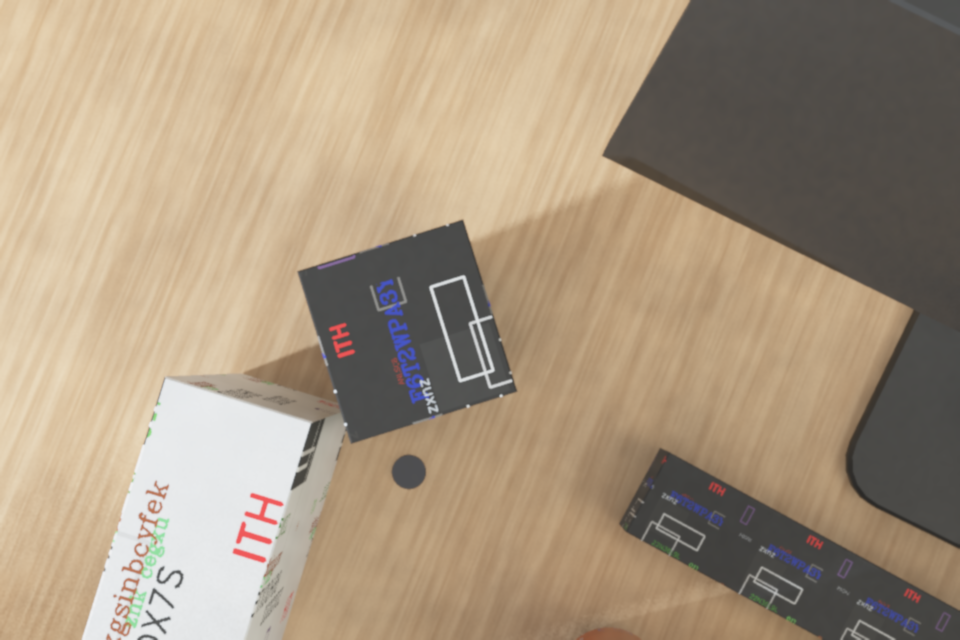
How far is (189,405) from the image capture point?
625 mm

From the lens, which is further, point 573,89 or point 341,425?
point 573,89

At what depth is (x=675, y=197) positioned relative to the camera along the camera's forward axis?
827mm

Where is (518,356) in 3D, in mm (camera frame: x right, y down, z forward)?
(20, 19, 825)

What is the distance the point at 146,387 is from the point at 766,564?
33.1 centimetres

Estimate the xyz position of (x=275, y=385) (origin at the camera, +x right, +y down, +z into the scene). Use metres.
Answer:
(-0.105, 0.034, 0.809)

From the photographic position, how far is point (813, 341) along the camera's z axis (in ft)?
2.707

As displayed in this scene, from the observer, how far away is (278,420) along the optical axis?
2.049ft

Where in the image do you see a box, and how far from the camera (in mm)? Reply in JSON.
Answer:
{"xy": [407, 331], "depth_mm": 625}

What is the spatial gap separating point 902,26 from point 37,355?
590 mm

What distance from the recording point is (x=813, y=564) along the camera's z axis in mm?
781

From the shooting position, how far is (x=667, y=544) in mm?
782

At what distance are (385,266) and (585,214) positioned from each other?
0.224 m

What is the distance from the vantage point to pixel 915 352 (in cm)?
81.5

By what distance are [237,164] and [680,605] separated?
32.8 cm

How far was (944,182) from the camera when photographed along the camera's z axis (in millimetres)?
448
